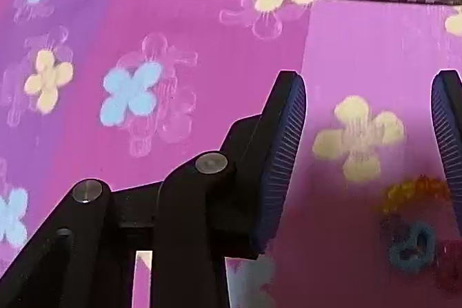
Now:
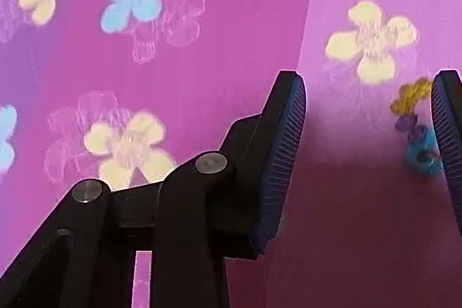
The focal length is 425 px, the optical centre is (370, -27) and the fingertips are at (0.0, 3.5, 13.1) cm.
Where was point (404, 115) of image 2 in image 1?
[388, 214]
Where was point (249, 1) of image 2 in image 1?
[238, 97]
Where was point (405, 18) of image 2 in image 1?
[393, 114]
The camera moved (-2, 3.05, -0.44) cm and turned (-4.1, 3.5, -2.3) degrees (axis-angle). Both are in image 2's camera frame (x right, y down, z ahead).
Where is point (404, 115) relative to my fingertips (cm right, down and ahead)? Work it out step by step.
Same point in image 1: (388, 214)
Lens distortion: too large to triangulate
Depth by eye ~ 16.8 cm
Right of the camera ~ 1.4 cm
Down from the camera ~ 5.8 cm
Offset = (right, down, depth) - fingertips = (1.4, 5.8, 16.8) - (0.0, 3.5, 13.1) = (1.4, 2.3, 3.7) cm
If I closed now, would that point be between the fingertips? no
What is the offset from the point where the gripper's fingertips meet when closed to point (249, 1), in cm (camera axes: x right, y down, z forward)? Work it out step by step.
Same point in image 1: (238, 97)
Lens distortion: too large to triangulate
Depth by eye ~ 19.7 cm
Right of the camera ~ -5.8 cm
Down from the camera ~ 1.3 cm
Offset = (right, down, depth) - fingertips = (-5.8, 1.3, 19.7) - (0.0, 3.5, 13.1) = (-5.8, -2.2, 6.6) cm
If I closed now, would that point be between the fingertips? no
